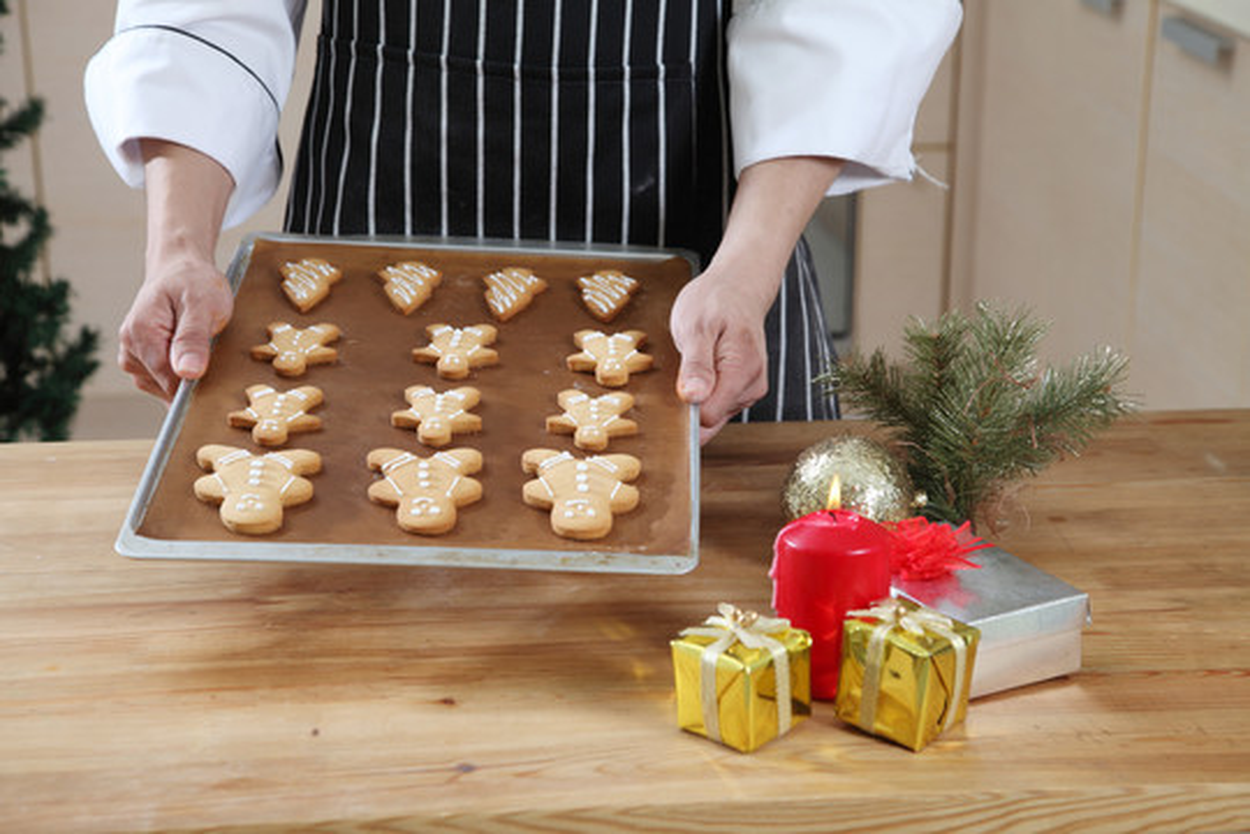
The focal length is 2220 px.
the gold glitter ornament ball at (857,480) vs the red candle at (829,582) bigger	The red candle
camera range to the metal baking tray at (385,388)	1.7 metres
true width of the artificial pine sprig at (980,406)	0.2 metres
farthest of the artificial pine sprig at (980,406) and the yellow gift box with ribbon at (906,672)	The artificial pine sprig
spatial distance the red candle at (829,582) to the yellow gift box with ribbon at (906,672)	0.1 metres
